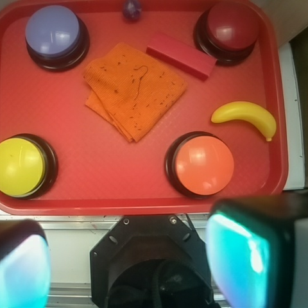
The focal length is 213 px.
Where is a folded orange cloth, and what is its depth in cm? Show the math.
Position in the image: (135, 90)
Opposite edges: (96, 59), (162, 116)
Size in the image = √((162 − 96)² + (116 − 59)²) = 87 px
Real size ≈ 11.3 cm
Distance = focal length × real size / size in the image = 213 × 11.3 / 87 = 27.7 cm
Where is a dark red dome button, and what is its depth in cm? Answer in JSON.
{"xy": [231, 29], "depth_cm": 26.3}
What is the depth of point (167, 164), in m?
0.276
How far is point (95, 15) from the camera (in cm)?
30.1
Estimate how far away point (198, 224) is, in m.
0.284
